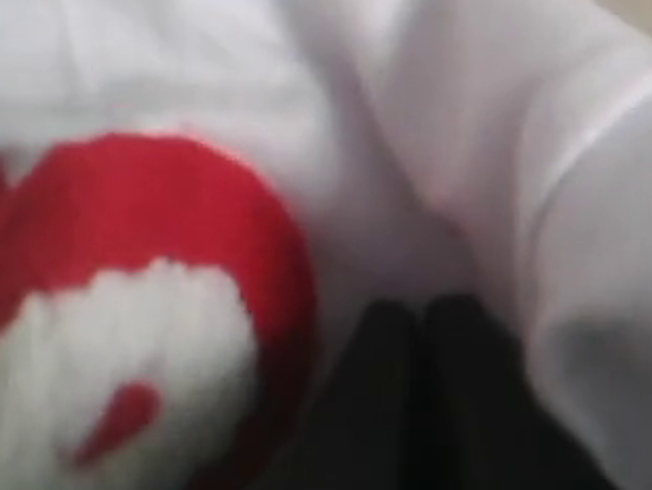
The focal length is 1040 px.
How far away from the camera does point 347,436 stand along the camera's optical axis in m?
0.091

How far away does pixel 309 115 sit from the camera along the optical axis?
137 millimetres

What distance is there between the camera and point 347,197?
0.450 ft

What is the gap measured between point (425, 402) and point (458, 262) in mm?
34

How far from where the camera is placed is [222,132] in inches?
5.38

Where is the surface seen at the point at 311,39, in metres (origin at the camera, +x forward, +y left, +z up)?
(0.138, 0.002, 0.027)

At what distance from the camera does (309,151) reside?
0.450 ft

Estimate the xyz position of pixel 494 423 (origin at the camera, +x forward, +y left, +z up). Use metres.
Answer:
(0.091, -0.014, -0.015)

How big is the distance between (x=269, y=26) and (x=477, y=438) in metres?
0.070

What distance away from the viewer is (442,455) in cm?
10.1

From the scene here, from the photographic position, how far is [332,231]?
0.137m

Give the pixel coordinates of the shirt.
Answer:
(458,36)

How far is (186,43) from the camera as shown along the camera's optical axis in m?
0.138
